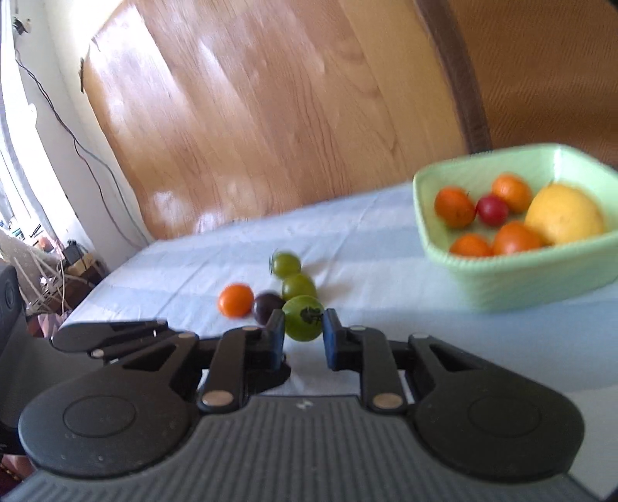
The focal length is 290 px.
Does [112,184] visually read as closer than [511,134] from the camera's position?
No

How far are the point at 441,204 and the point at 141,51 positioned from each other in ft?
1.98

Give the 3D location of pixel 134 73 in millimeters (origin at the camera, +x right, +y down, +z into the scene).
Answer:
(-357, -372, 447)

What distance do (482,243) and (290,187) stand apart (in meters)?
0.37

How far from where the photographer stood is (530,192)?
19.5 centimetres

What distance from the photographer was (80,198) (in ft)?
2.09

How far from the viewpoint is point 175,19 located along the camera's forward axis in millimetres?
350

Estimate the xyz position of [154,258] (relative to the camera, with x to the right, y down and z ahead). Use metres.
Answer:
(-0.316, 0.020, 0.552)

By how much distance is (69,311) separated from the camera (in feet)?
1.91

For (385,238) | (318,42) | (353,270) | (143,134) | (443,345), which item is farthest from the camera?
(143,134)

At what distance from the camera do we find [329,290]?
0.24 m

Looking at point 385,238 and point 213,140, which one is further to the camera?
point 213,140

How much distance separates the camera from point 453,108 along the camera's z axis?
0.980 ft

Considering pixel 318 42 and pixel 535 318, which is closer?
pixel 535 318

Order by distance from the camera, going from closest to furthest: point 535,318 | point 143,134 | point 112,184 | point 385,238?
1. point 535,318
2. point 385,238
3. point 143,134
4. point 112,184

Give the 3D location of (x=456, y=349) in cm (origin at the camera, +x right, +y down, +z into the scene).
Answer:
(4.7, 3.1, 7.5)

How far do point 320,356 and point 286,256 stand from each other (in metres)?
0.12

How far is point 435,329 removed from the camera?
161 millimetres

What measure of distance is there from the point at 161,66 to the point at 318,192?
39.6 cm

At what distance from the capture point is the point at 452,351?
7.4cm

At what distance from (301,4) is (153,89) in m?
0.35

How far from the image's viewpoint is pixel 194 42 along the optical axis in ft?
1.23

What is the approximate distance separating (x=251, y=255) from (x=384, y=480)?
35.0 cm
